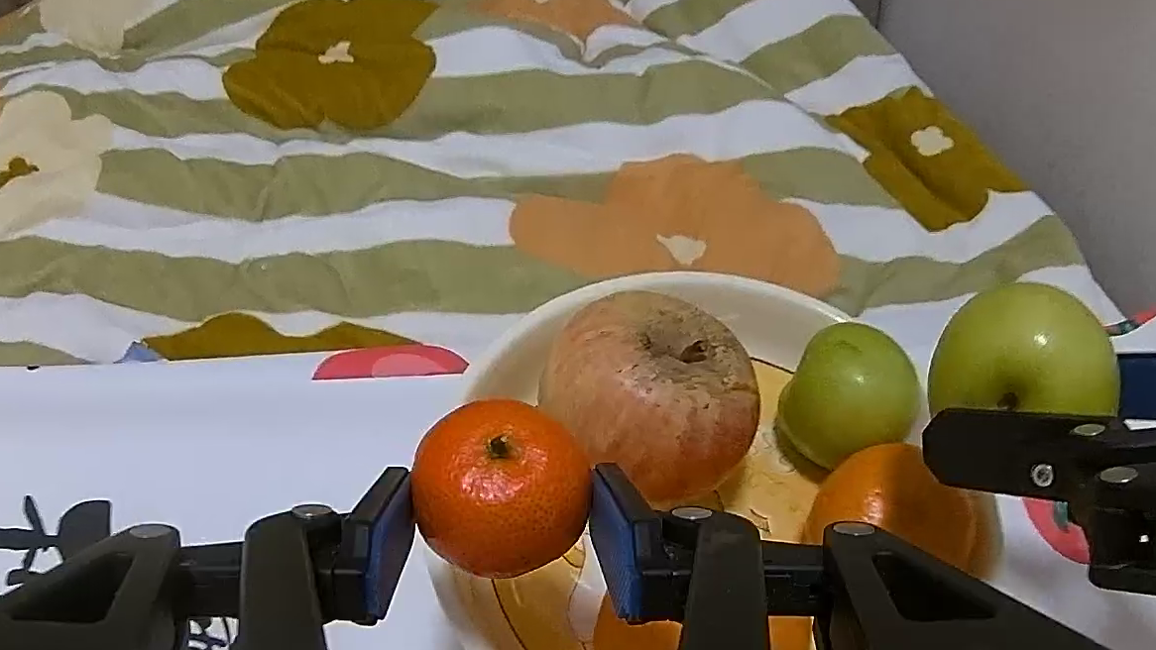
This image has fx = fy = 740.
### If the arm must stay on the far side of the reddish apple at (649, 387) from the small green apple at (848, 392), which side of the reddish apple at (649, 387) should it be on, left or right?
left

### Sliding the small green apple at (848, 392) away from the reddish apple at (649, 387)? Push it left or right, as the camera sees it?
right

